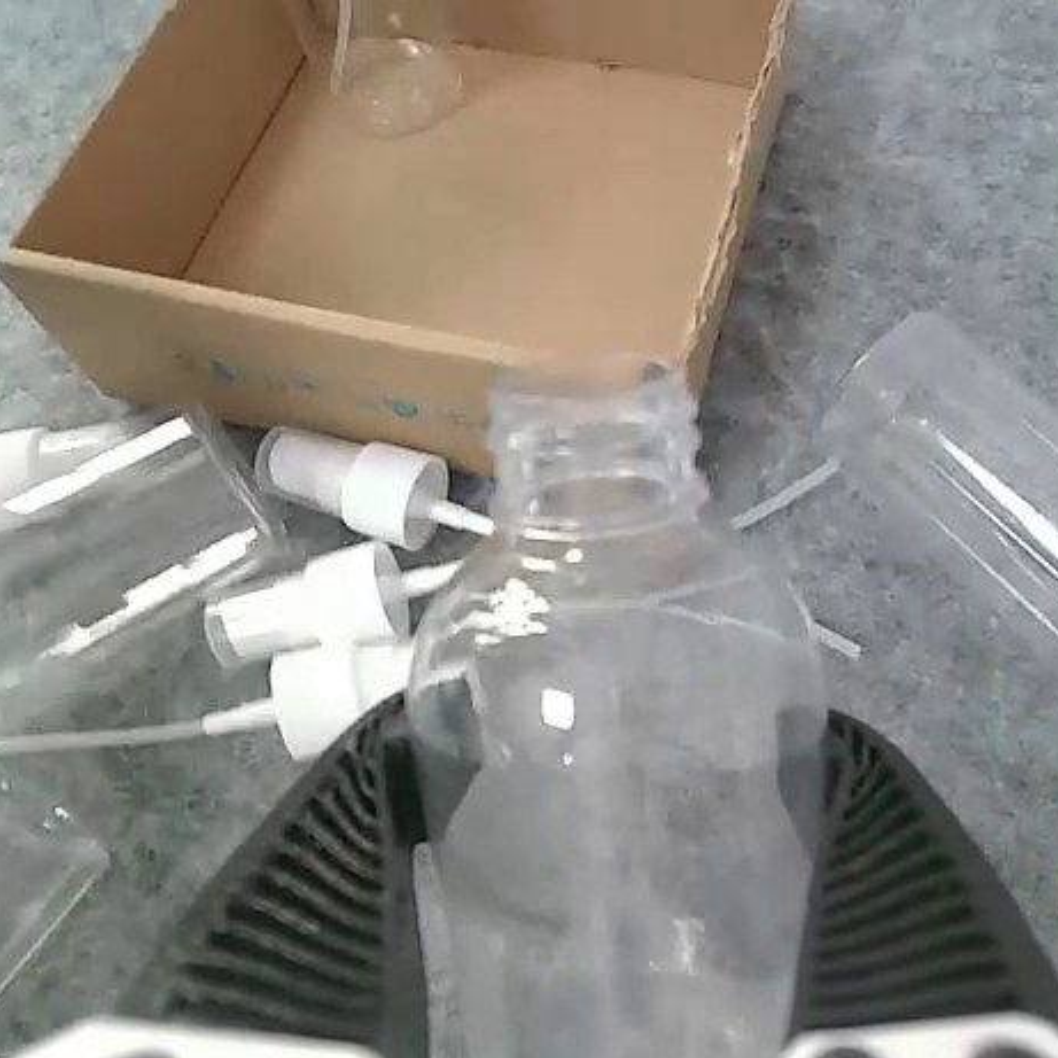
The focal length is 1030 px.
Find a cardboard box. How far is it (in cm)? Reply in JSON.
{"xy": [375, 347], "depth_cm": 21.9}
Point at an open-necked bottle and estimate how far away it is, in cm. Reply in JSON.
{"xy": [604, 595], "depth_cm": 11.1}
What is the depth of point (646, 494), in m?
0.114
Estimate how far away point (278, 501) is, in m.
0.265
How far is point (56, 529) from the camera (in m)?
0.265
